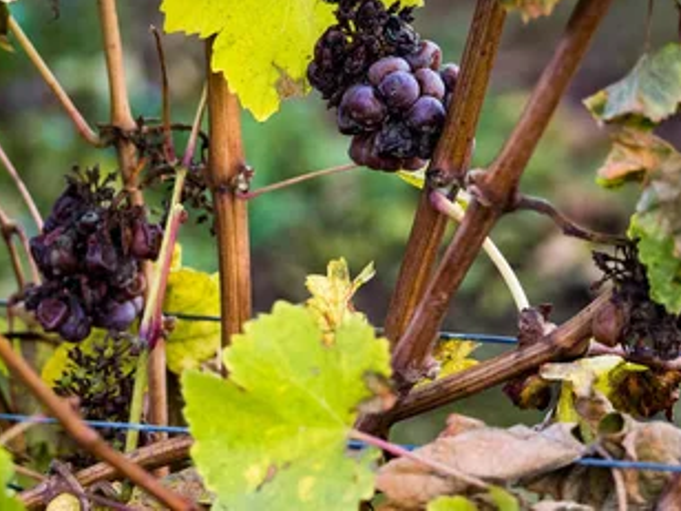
What's the camera's distance to the grape stem at (x=162, y=279)?
A: 124 cm
B: 87 cm

B

Quick one: depth of the withered grape bunch at (x=379, y=67)?
A: 57 cm
B: 82 cm
C: 171 cm
D: 119 cm

B

Please give distance of the withered grape bunch at (x=379, y=67) from the grape stem at (x=162, y=279).
A: 7 cm
B: 13 cm

B

